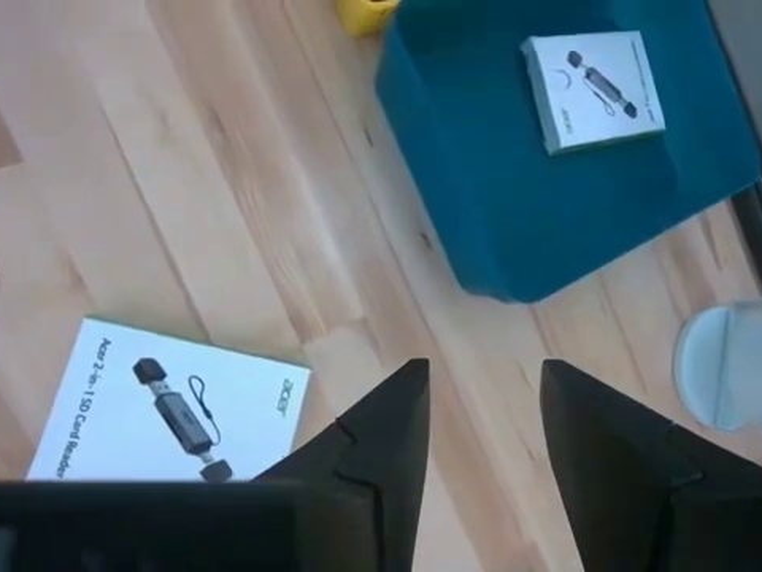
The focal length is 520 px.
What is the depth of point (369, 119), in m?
0.34
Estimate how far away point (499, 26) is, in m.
0.37
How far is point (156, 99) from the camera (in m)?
0.29
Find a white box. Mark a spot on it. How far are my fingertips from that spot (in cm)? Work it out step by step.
Where the fingertips would meet: at (489, 377), depth: about 10.9 cm
White box: at (589, 72), depth: about 39.1 cm
Ahead = object depth - fingertip depth = 39.1 - 10.9 = 28.2 cm
Right of the fingertips: about 10.4 cm
Down from the fingertips: about -18.3 cm
Total distance = sqrt(ahead^2 + right^2 + down^2) = sqrt(28.2^2 + 10.4^2 + (-18.3)^2) = 35.2 cm
